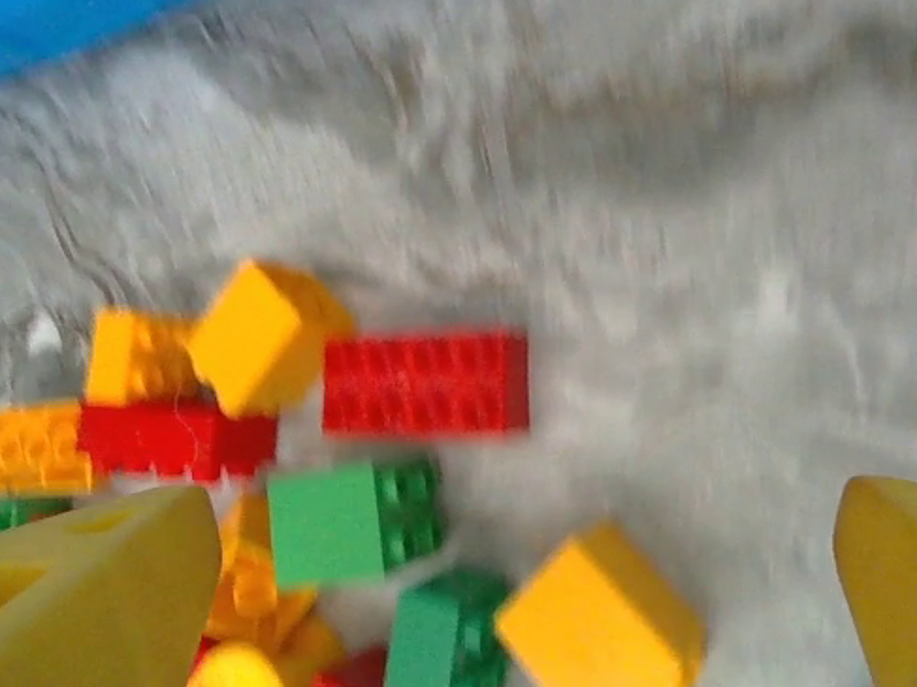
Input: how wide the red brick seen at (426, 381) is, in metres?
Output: 0.030
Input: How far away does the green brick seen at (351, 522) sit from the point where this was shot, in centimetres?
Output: 20.7
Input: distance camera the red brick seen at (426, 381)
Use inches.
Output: 8.6
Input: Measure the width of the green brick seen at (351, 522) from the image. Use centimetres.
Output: 3.2
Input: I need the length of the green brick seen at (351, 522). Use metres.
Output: 0.051
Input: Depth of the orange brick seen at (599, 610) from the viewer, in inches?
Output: 7.0
